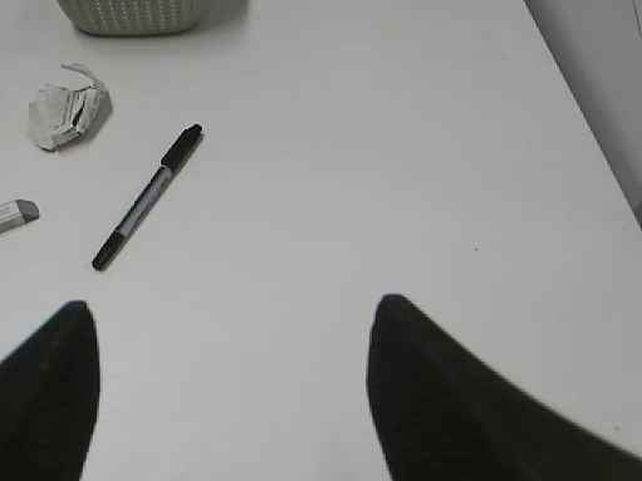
If an object at the centre and the eraser were listed from left to right, would the eraser be listed after or before the centre object?

Before

Suppose a half-photo thumbnail must include the eraser. Which half, right or left, should it show?

Left

